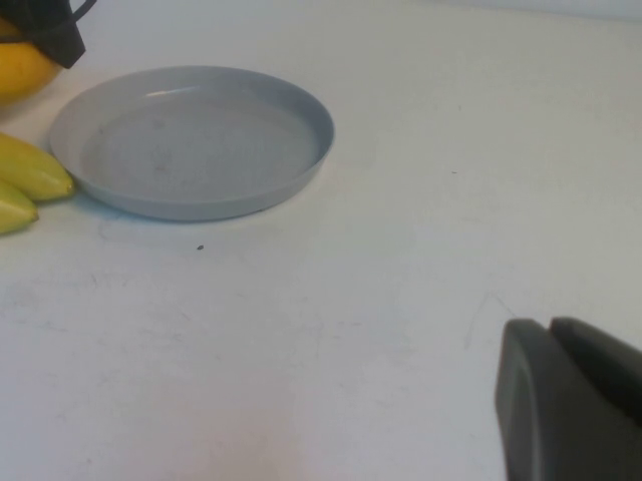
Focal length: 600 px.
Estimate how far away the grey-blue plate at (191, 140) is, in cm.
41.3
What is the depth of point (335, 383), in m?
0.300
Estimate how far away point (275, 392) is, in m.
0.294
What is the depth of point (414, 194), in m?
0.427
